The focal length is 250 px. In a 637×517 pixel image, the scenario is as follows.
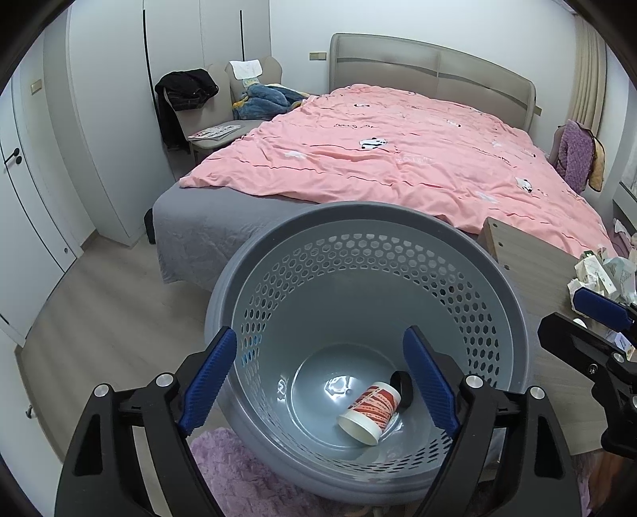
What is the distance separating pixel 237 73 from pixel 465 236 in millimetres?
1947

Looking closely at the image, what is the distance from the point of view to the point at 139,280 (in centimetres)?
101.2

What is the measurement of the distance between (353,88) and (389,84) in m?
0.348

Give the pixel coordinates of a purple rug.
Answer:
(235, 473)

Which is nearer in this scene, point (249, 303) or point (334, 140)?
point (249, 303)

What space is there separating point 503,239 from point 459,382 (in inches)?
11.23

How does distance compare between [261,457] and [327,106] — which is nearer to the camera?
[261,457]

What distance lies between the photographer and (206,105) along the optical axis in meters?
1.107

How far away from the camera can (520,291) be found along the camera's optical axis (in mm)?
204

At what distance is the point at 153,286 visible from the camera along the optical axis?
3.221 feet

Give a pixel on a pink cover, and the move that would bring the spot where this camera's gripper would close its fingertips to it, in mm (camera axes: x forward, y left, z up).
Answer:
[398, 159], offset (490, -224, 354)

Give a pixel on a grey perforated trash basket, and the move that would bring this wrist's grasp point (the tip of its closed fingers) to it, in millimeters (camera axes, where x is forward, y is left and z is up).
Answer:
[498, 286], offset (59, -171, 21)

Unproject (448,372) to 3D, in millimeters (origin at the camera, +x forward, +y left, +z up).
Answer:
(76, -48, -37)

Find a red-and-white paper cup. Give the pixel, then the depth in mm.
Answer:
(370, 412), 283 mm

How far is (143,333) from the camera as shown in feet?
2.696

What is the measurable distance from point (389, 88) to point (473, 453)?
219.9 centimetres

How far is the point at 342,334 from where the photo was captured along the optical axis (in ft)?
1.242

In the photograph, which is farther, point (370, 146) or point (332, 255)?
point (370, 146)

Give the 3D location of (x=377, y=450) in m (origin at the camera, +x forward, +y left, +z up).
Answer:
(0.273, -0.081, -0.252)

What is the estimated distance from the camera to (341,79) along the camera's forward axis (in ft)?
5.467

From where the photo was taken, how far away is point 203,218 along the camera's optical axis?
552 mm
